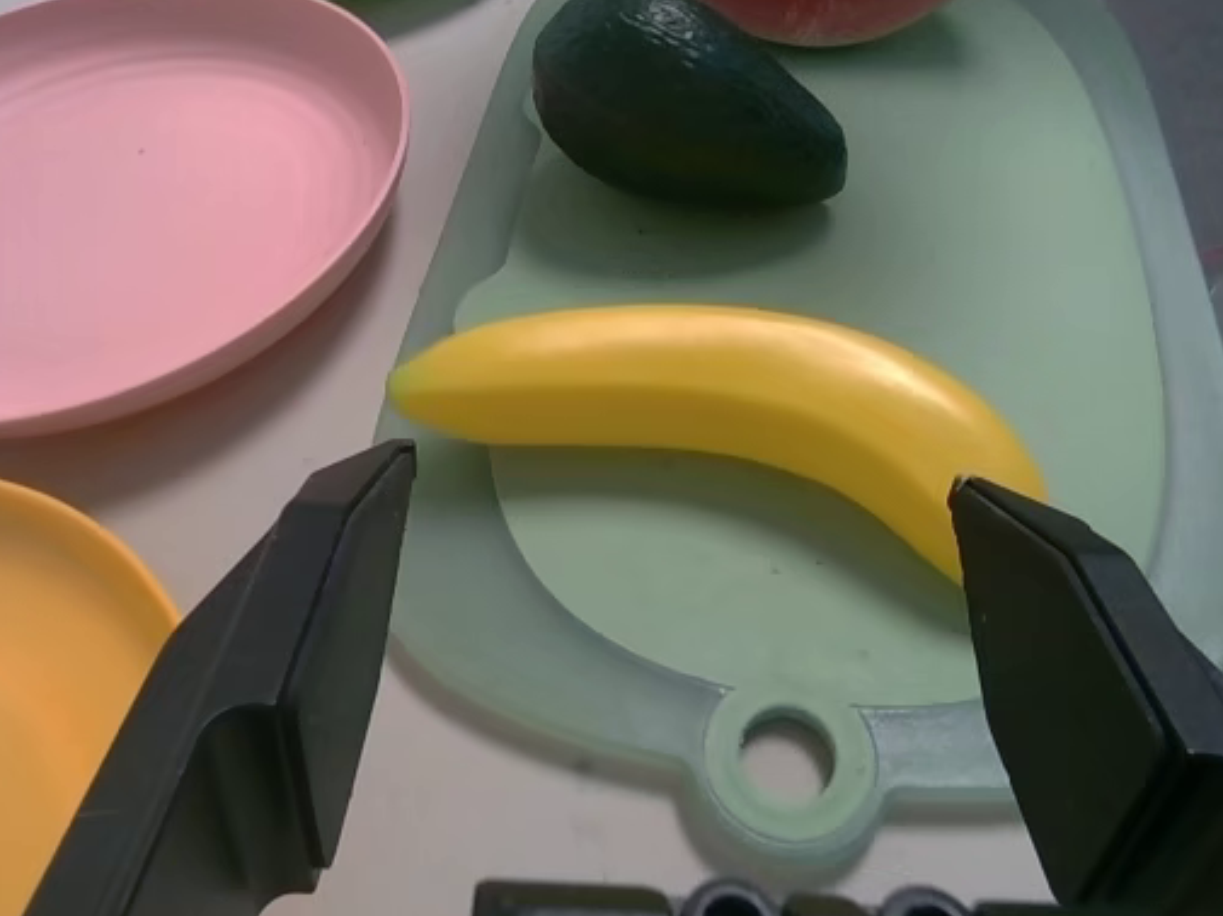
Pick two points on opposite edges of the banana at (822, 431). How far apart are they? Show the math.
Actual size ≈ 12.4 cm
Edge pixels: (470, 329), (1044, 496)
Size in the image = √((1044 − 470)² + (496 − 329)²) = 598 px
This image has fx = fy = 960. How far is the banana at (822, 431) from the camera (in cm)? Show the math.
Depth = focal length × actual size / size in the image = 960 × 12.4 / 598 = 19.9 cm
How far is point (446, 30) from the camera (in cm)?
34.7
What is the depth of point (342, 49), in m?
0.307
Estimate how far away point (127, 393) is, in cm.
21.9
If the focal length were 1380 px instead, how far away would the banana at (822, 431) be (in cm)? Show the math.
Depth = focal length × actual size / size in the image = 1380 × 12.4 / 598 = 28.6 cm
